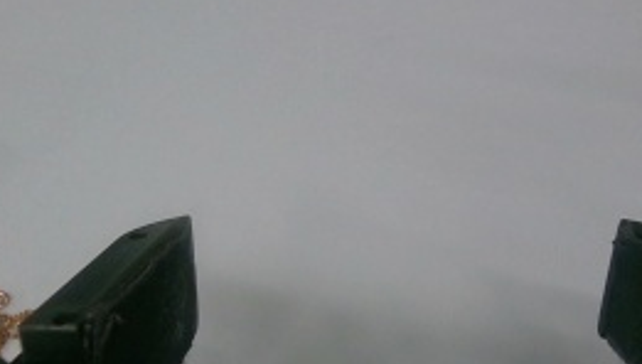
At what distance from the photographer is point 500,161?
17.6 cm

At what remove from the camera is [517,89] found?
202 mm

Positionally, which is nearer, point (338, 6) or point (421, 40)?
point (421, 40)

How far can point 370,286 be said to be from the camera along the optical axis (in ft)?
0.472

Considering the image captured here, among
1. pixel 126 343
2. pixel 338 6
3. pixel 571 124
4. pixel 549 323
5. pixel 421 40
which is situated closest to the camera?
pixel 126 343

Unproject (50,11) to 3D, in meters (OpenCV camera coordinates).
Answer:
(-0.120, -0.076, 0.250)

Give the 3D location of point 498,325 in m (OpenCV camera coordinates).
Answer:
(0.046, 0.037, 0.134)

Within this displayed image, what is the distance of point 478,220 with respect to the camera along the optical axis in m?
0.159

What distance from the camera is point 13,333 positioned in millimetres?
137

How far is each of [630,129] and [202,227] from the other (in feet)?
0.493

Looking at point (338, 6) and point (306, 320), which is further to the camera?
point (338, 6)

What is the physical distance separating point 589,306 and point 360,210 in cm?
6.9

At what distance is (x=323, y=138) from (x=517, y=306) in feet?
0.279

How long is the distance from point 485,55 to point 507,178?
70 mm

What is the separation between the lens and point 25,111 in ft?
0.658

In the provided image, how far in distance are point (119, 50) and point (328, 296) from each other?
5.74 inches

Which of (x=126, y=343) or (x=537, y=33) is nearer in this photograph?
(x=126, y=343)

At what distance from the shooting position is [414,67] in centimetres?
21.3

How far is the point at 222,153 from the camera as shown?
182 millimetres

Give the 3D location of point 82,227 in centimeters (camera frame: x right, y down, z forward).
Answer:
(-7.1, 1.4, 16.2)

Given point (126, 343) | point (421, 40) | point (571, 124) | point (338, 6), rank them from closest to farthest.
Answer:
point (126, 343)
point (571, 124)
point (421, 40)
point (338, 6)

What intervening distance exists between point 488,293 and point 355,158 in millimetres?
63

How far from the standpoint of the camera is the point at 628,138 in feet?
0.597
